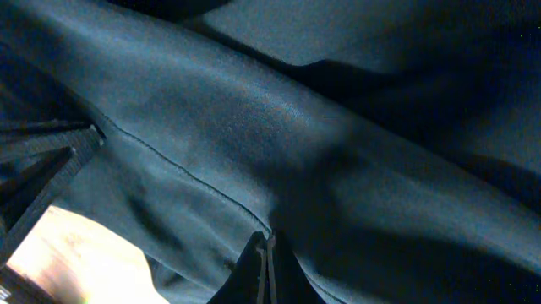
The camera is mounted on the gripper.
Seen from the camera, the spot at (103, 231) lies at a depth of 22.9 centimetres.
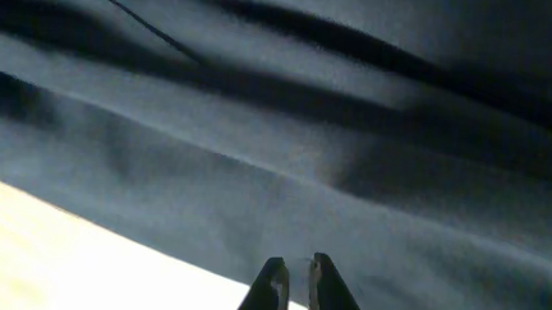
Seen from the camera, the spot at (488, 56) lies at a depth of 10.1 centimetres.
